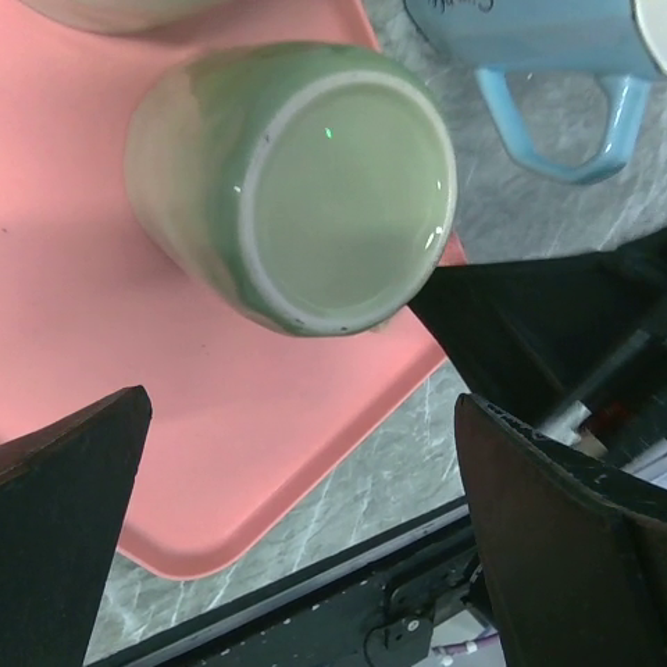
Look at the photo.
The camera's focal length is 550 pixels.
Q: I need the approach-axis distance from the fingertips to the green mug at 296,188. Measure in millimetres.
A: 30 mm or so.
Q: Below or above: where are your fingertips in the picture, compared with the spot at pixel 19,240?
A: The fingertips appear below the spot at pixel 19,240 in the picture.
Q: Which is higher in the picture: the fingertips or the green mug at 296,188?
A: In the picture, the green mug at 296,188 appears higher than the fingertips.
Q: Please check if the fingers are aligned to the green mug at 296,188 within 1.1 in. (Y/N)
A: N
